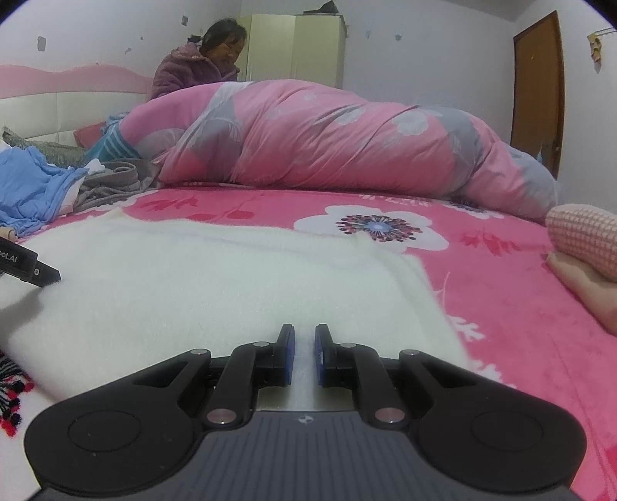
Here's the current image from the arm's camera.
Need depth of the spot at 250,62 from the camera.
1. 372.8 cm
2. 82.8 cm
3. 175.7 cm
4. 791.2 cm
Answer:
3. 175.7 cm
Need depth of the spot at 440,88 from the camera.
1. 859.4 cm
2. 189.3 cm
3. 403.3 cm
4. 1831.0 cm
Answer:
2. 189.3 cm
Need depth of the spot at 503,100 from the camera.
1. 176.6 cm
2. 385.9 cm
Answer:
1. 176.6 cm
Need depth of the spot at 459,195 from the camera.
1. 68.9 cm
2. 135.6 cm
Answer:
1. 68.9 cm
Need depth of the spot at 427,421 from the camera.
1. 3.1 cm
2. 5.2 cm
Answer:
2. 5.2 cm
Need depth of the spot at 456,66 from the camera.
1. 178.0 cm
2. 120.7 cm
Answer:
1. 178.0 cm
